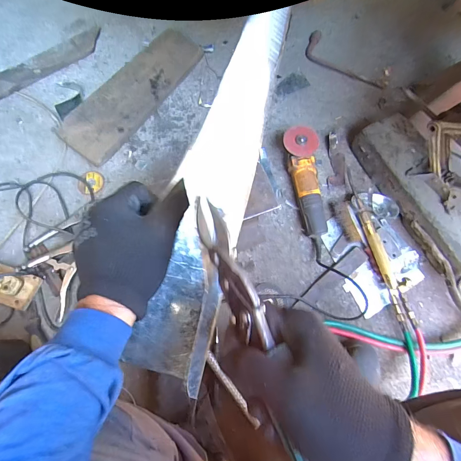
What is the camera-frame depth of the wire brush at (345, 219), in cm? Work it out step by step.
Edges: (337, 201), (357, 242)
True span across the line of sight ≈ 11.7 cm
Span in pixels = √((357 − 337)² + (242 − 201)²) = 46 px
Focal length ≈ 300 px
Distance from the camera = focal length × true span ÷ span in pixels = 300 × 11.7 ÷ 46 = 76.3 cm
